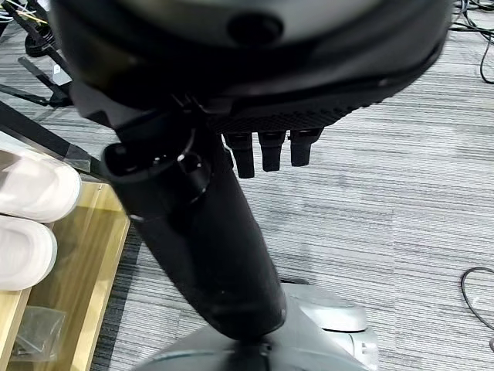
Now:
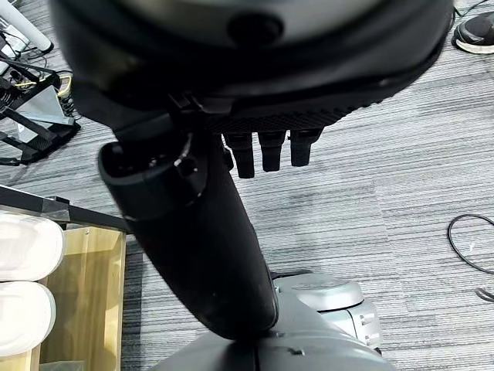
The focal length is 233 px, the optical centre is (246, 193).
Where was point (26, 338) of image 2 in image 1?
[22, 277]
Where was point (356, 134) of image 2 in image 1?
[387, 159]
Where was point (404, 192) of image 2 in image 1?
[421, 228]
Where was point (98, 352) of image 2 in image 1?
[82, 307]
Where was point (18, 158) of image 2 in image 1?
[48, 98]
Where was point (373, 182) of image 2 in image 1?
[392, 210]
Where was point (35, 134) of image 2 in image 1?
[69, 80]
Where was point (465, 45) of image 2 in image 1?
out of view
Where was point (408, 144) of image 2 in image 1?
[437, 182]
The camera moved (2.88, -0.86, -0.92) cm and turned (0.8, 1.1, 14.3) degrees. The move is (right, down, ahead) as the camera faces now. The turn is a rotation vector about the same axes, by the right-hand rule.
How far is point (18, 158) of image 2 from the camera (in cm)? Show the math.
In image 1: (48, 98)
Lens distortion: small
With the camera's turn undone = (48, 98) rotated by (-0.8, -1.1, -14.3) degrees = (24, 153)
Disparity in x = 24 − 18 = 6 px, too small to triangulate
Depth by eye ≈ 81.4 cm
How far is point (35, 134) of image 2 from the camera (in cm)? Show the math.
In image 1: (69, 80)
Lens distortion: small
With the camera's turn undone = (69, 80) rotated by (-0.8, -1.1, -14.3) degrees = (40, 130)
Disparity in x = 40 − 35 = 5 px, too small to triangulate
Depth by eye ≈ 77.8 cm
